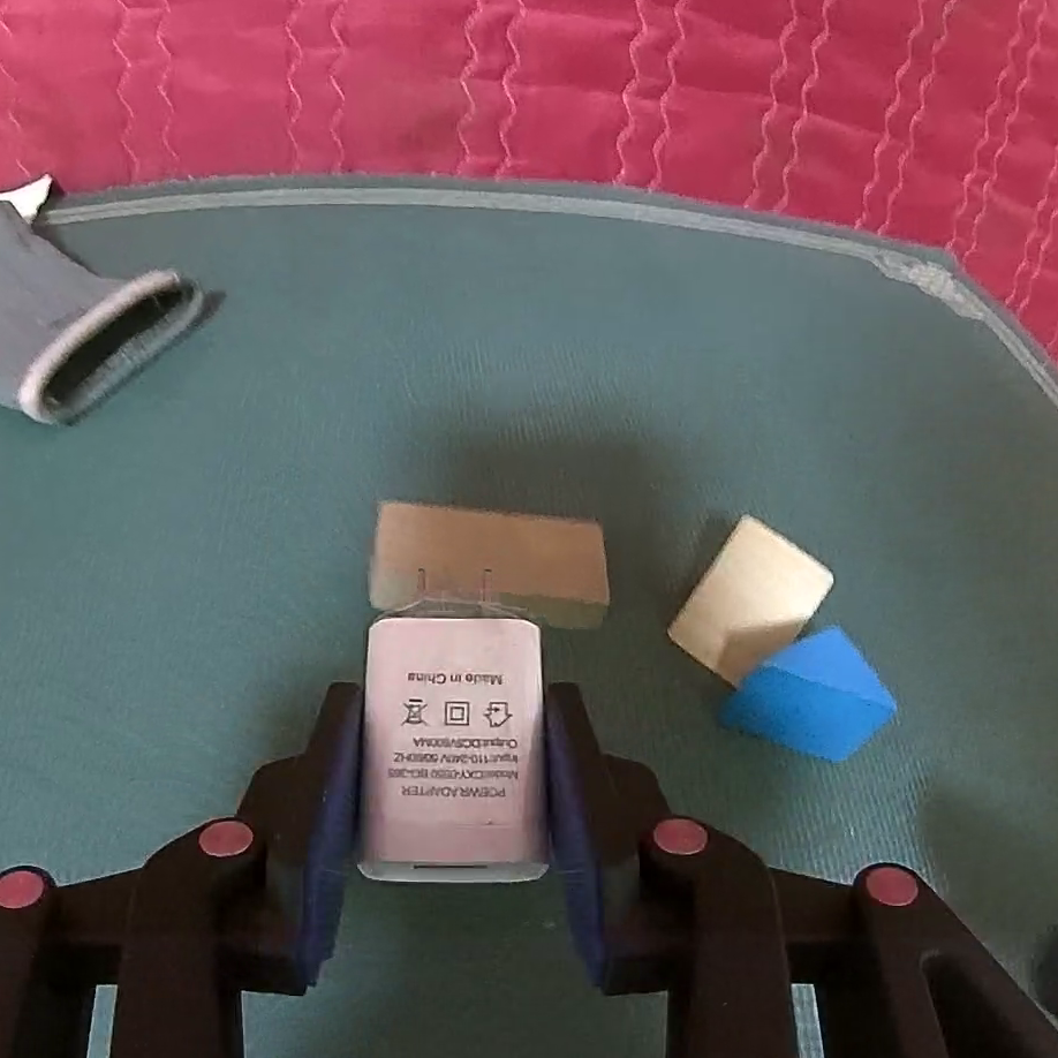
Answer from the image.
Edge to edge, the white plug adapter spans 2.8 centimeters.
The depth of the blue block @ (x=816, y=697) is 14.7 centimeters.
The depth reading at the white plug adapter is 11.2 centimeters.
